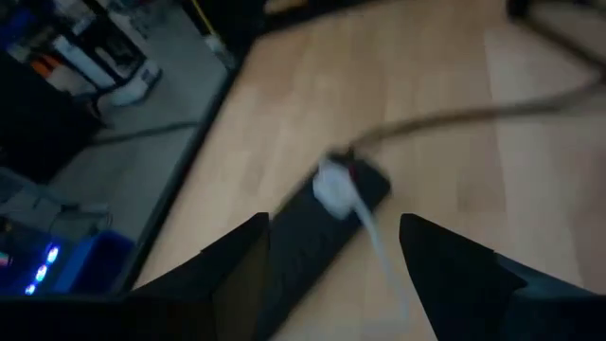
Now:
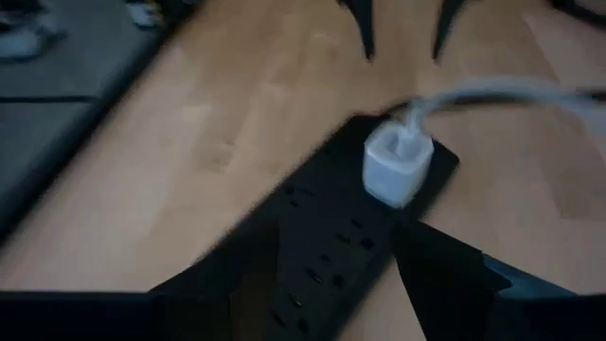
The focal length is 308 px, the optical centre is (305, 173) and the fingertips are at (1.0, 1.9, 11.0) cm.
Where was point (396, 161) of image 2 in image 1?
[329, 193]
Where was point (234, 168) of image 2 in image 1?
[262, 191]
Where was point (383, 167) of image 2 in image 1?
[323, 196]
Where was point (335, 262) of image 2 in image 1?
[307, 254]
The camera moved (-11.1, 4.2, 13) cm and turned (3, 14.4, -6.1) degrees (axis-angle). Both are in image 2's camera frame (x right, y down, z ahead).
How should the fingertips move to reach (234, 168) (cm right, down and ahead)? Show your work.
Match in image 1: (262, 191)
Lens distortion: small
Without the rotation = (262, 191) rotated by (-3, -14.4, 6.1) degrees = (175, 200)
Parallax in x = 175 - 234 = -59 px
Pixels from centre = 175 - 305 = -130 px
Depth = (focal length × move right - pixels from centre × move ahead) / parallax = (308 × (-11.1) - (-130) × 13) / (-59) = (-3418.8 - (-1690)) / (-59) = -1728.8 / (-59) = 29.3 cm
Right of the camera = (x - centre x) × depth / focal length = (234 - 305) × 29.3 / 308 = -6.8 cm
Down from the camera = (y - centre y) × depth / focal length = (168 - 173) × 29.3 / 308 = -0.5 cm
From the fingertips = (right, down, depth) - fingertips = (-6.8, -0.5, 29.3) - (1.0, 1.9, 11.0) = (-7.8, -2.4, 18.3) cm
Between the fingers? no
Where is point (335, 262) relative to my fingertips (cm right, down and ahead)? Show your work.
Match in image 1: (307, 254)
Lens distortion: small
Without the rotation = (307, 254) rotated by (-3, -14.4, 6.1) degrees = (217, 270)
Parallax in x = 217 - 335 = -118 px
Pixels from centre = 217 - 305 = -88 px
Depth = (focal length × move right - pixels from centre × move ahead) / parallax = (308 × (-11.1) - (-88) × 13) / (-118) = (-3418.8 - (-1144)) / (-118) = -2274.8 / (-118) = 19.3 cm
Right of the camera = (x - centre x) × depth / focal length = (335 - 305) × 19.3 / 308 = 1.9 cm
Down from the camera = (y - centre y) × depth / focal length = (262 - 173) × 19.3 / 308 = 5.6 cm
From the fingertips = (right, down, depth) - fingertips = (1.9, 5.6, 19.3) - (1.0, 1.9, 11.0) = (0.9, 3.7, 8.3) cm
Between the fingers? no
